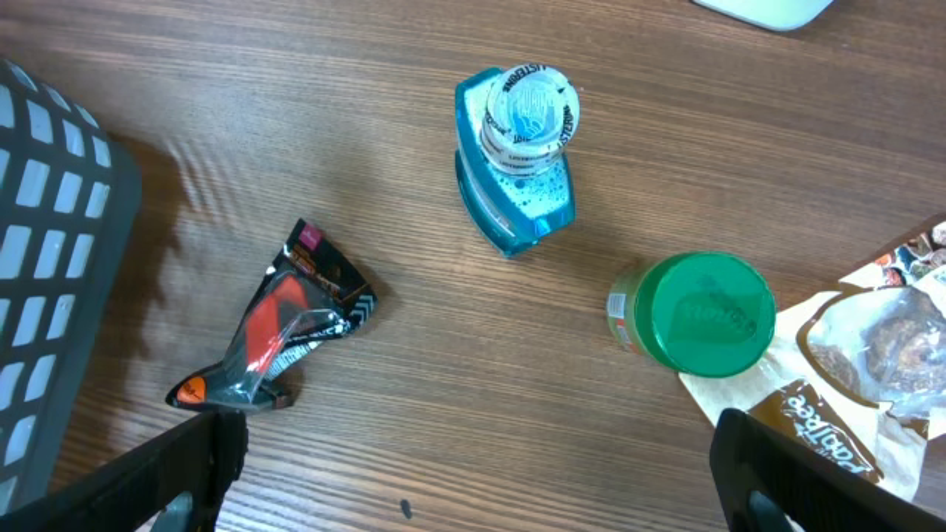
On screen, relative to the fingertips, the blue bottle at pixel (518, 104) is higher.
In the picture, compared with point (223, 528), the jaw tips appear higher.
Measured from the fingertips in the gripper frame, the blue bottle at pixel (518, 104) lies 1.5 centimetres right, 5.1 centimetres up and 9.2 centimetres forward.
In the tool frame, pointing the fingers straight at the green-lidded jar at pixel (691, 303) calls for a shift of 11.2 centimetres right and 5.2 centimetres down.
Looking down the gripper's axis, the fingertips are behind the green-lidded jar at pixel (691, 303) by 14.1 centimetres.
